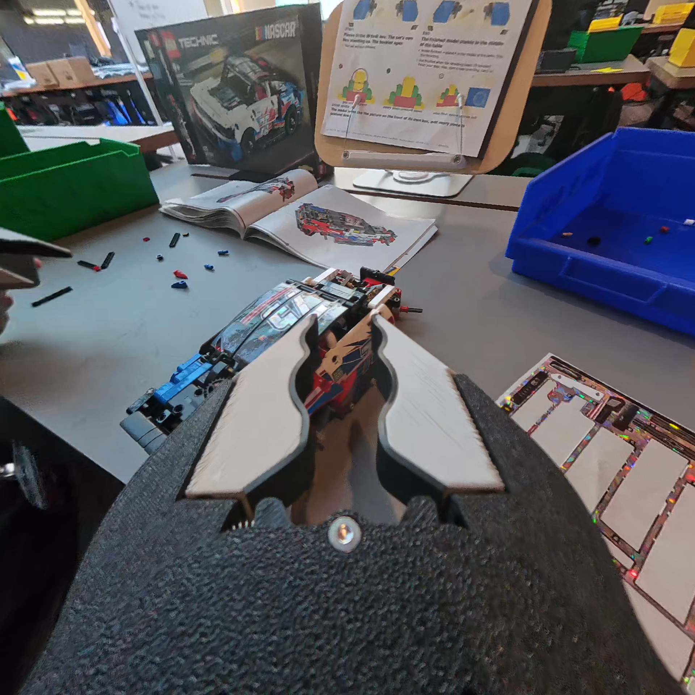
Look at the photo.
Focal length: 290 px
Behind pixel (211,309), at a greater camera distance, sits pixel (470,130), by 95 mm.
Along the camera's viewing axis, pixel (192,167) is 816 mm out.
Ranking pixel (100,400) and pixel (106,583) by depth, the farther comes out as pixel (100,400).
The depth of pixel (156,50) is 652 mm.
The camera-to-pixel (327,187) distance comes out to 536 mm.
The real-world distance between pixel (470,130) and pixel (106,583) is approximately 601 mm.
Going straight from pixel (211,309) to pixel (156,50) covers 730 mm.
